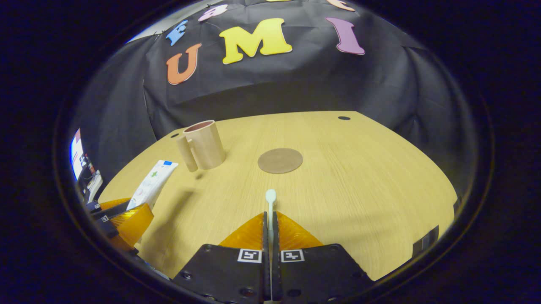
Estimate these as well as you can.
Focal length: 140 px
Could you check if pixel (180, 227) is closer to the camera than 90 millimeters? No
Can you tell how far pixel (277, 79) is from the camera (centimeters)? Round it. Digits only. 55
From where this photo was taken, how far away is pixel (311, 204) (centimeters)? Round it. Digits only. 18
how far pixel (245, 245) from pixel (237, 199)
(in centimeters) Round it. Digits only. 13
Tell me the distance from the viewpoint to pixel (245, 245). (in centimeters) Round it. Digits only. 8
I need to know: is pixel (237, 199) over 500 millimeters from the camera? No
